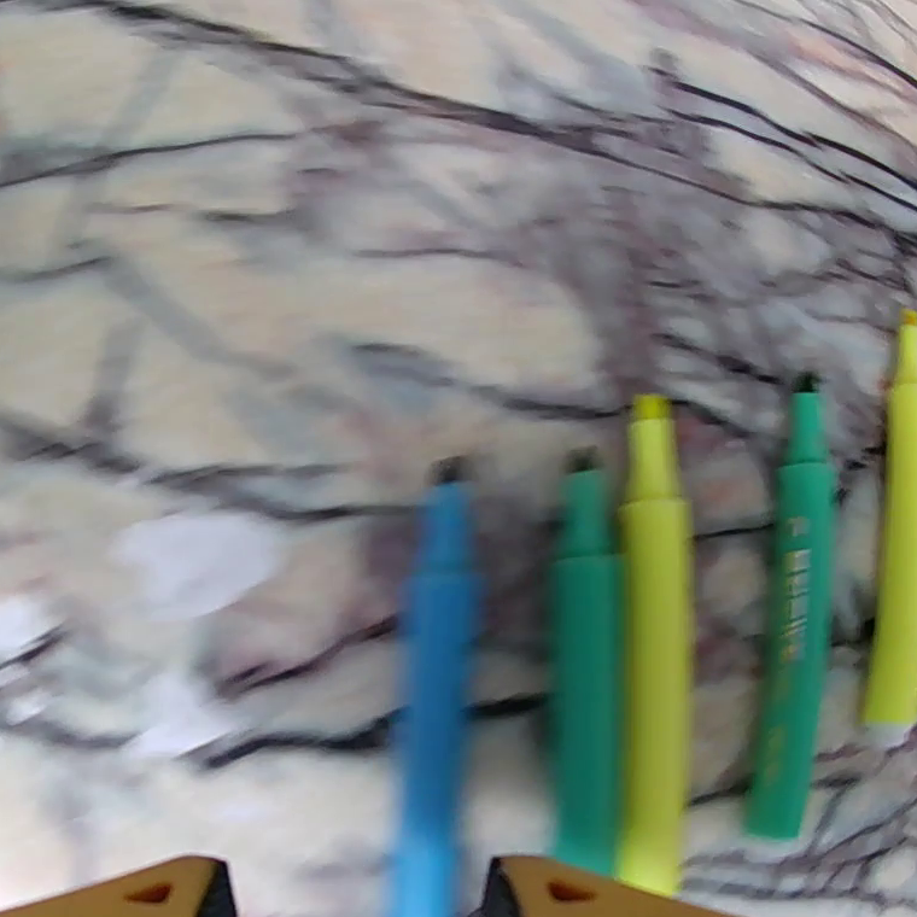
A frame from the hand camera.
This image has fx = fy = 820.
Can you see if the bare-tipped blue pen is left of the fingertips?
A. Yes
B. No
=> B
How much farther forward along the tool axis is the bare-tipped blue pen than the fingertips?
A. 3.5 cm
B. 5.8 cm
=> B
